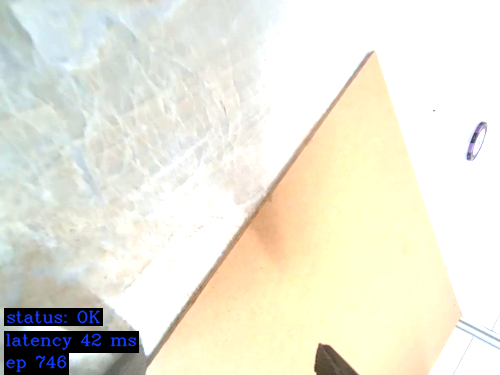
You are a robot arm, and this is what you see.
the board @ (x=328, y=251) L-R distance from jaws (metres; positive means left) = -0.059
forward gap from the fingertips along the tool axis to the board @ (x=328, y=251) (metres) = 0.059
